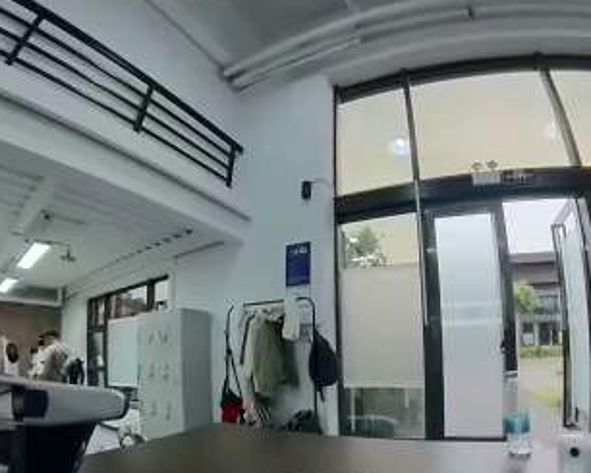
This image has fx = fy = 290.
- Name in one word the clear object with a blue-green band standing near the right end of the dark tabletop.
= Bottle
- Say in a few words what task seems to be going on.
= No clear task under way
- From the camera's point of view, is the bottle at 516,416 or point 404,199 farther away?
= point 404,199
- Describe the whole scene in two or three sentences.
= This is a high-ceilinged indoor space with white walls, a black-railed upper level on the left and tall glass windows and doors on the right. Clothes and a dark bag hang on a rack beside a grey locker cabinet, and a dark tabletop runs along the bottom of the view. An open door on the right shows greenery and a building outside.
